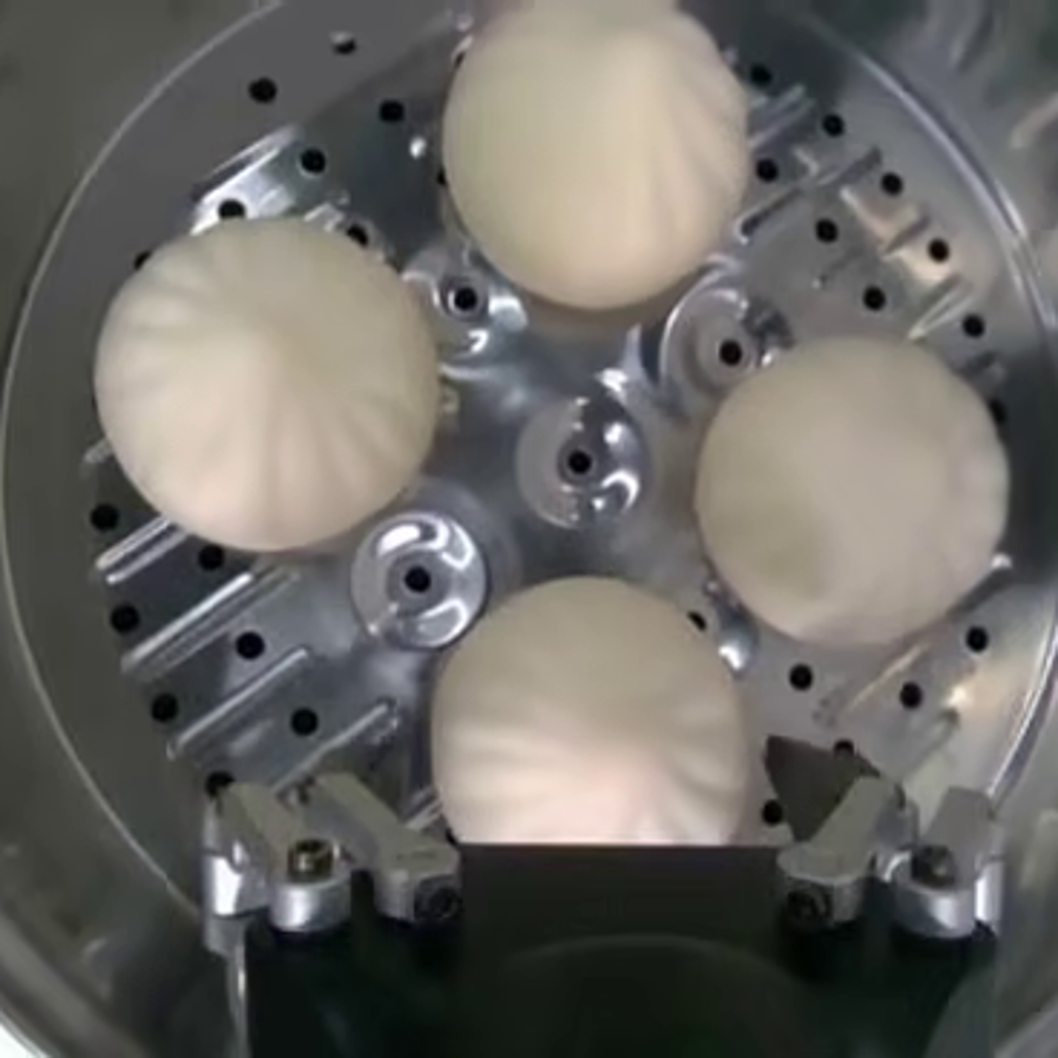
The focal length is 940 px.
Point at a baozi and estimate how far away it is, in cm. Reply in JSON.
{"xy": [587, 714], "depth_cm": 19.2}
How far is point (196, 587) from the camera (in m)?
0.229
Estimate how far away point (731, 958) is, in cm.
13.7
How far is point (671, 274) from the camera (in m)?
0.230
